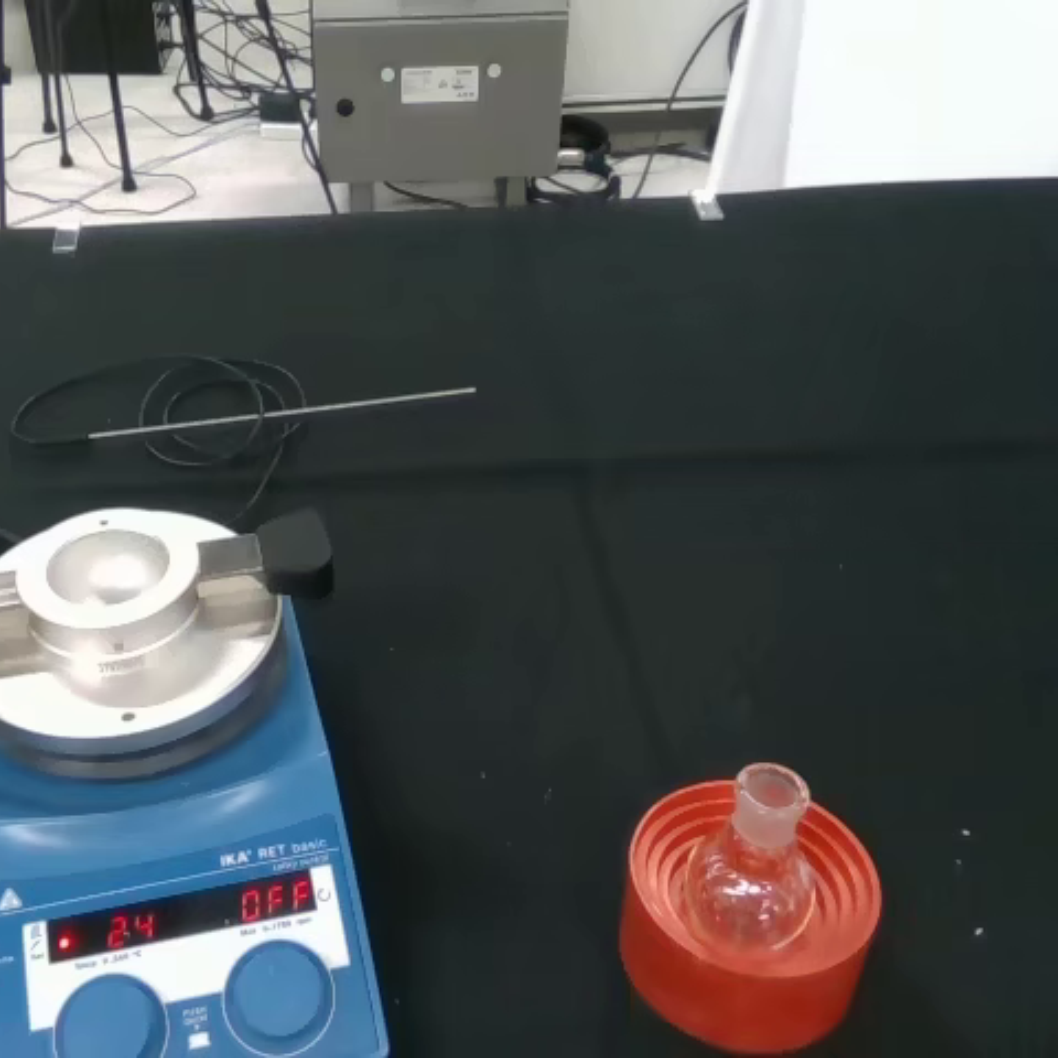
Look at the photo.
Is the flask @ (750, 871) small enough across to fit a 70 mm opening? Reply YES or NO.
YES

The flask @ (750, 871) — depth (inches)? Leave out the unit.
20.3

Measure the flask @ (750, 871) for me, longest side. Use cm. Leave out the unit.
7.4

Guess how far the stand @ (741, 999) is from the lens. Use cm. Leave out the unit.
50.3

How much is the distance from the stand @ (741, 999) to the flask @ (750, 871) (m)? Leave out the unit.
0.046

